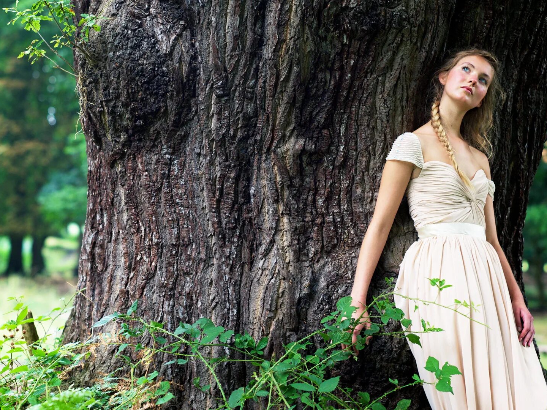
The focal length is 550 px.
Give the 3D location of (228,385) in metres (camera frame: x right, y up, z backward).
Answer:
(-0.20, -0.78, -2.35)

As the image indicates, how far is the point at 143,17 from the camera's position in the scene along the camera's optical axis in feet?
7.93

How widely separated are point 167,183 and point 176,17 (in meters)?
0.74

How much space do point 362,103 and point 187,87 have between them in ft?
2.54

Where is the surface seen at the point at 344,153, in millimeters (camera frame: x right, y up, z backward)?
(307, 222, -2368)

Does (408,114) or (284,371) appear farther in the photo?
(408,114)

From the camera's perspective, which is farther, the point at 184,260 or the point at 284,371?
the point at 184,260

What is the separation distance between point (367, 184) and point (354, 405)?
0.93m

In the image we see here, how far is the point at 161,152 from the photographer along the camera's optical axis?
2.45 metres

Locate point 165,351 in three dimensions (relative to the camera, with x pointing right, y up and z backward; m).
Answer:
(-0.42, -0.57, -2.12)

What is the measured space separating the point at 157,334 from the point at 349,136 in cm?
120

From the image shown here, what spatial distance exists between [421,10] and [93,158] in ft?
5.48

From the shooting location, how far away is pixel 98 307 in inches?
104

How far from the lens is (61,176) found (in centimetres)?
1932

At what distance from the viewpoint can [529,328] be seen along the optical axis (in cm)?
252

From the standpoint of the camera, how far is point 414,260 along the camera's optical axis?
2374mm

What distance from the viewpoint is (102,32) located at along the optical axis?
2.40 m

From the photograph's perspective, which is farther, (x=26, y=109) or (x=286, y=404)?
(x=26, y=109)

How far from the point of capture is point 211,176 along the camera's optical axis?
7.84 ft

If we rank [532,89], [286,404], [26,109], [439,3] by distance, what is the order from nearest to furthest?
[286,404] < [439,3] < [532,89] < [26,109]

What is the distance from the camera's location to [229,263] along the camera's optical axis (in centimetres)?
240

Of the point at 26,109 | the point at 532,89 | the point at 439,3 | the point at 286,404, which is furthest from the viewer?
the point at 26,109

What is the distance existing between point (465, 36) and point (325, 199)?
101 centimetres
